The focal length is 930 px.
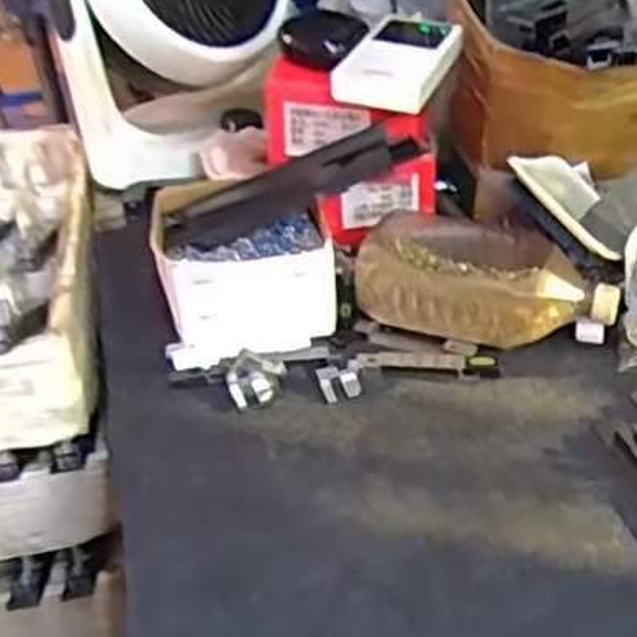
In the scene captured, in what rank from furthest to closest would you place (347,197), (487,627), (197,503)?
(347,197), (197,503), (487,627)

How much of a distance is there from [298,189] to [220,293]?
0.115m

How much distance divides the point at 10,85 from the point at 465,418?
3.917ft

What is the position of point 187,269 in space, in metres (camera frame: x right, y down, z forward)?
(-0.094, -0.033, 0.723)

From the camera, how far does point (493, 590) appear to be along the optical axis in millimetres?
524

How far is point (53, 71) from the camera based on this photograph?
154.6 cm

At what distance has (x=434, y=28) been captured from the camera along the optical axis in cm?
87.1

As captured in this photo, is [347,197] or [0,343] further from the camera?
[347,197]

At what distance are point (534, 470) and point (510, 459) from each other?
23 millimetres

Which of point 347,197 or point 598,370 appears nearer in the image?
point 598,370

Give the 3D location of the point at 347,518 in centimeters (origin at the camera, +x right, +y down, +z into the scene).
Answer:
(1.8, 12.8, 58.5)

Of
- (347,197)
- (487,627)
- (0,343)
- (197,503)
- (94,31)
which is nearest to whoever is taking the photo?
(487,627)

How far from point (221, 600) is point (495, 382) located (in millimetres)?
280

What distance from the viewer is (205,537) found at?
0.578m

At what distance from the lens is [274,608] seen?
528 millimetres

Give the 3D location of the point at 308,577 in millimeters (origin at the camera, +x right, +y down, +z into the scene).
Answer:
(-6, 154, 544)

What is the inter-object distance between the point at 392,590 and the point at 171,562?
136mm

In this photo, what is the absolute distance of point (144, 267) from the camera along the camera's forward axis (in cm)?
86.2

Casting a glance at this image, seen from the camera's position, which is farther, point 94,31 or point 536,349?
point 94,31

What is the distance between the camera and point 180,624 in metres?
0.524

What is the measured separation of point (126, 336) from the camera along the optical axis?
77.4 centimetres

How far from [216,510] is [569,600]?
0.230 m

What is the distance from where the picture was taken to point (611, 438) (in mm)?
638
